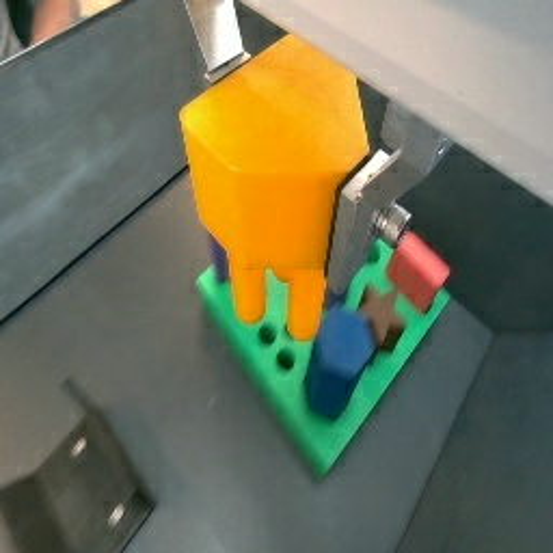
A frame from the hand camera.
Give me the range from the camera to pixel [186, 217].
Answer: 53.9 cm.
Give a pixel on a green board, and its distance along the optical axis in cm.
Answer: [325, 422], 35.7 cm
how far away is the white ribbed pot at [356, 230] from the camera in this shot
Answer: I can't answer that: there isn't a white ribbed pot in the photo.
